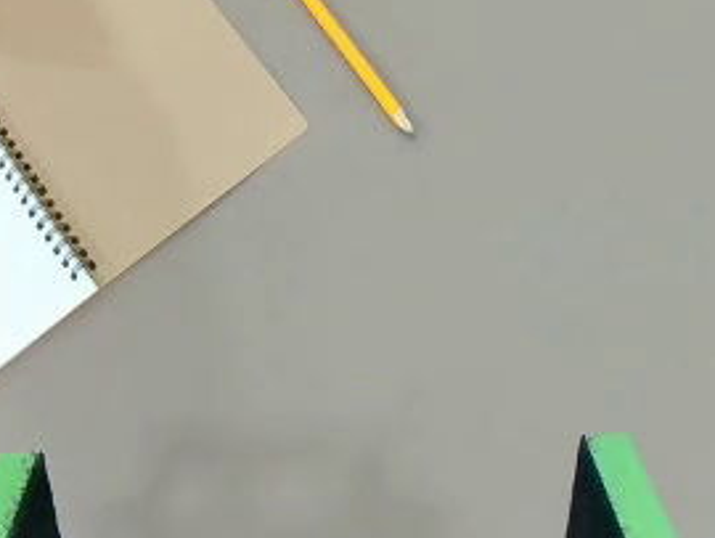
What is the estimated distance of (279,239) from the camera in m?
0.483

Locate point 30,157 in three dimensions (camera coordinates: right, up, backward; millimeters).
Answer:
(-177, 59, -496)

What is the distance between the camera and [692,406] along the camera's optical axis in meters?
0.461

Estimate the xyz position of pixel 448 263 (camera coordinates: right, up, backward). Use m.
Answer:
(0.046, 0.002, -0.476)

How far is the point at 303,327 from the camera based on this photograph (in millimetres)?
479

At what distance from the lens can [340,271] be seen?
18.88 inches

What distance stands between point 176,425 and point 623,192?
0.255m

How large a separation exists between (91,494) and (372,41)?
27.8cm

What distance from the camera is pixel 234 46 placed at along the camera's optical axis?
1.619 ft

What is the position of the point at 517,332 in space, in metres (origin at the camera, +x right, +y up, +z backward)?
(0.079, -0.032, -0.471)

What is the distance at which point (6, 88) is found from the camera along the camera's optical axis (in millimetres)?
501

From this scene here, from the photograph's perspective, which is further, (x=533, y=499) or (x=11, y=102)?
(x=11, y=102)

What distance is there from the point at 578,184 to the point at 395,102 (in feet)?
0.334

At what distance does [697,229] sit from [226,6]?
273mm

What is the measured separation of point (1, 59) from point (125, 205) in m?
0.115

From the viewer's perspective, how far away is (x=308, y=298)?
0.480m

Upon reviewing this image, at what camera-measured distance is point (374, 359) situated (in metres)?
0.475

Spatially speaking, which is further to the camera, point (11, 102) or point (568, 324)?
point (11, 102)

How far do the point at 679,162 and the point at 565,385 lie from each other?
0.126m

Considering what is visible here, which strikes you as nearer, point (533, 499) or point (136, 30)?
point (533, 499)

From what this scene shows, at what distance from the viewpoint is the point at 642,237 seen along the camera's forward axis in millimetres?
469
